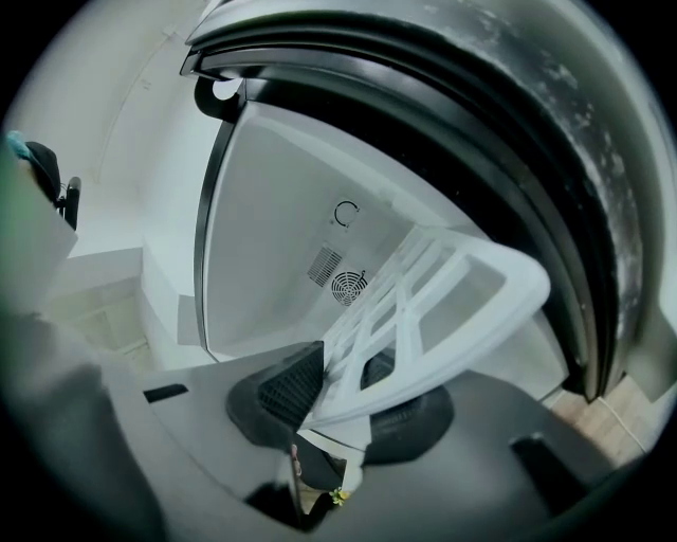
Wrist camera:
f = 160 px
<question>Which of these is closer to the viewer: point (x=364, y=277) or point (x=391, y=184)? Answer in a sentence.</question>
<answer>Between point (x=364, y=277) and point (x=391, y=184), the one closer to the camera is point (x=391, y=184).</answer>
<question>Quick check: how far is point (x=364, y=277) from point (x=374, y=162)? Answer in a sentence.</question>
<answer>Measured point to point, point (x=364, y=277) and point (x=374, y=162) are 24.6cm apart.</answer>
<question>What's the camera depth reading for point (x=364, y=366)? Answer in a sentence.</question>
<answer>The scene depth at point (x=364, y=366) is 8.9cm.</answer>
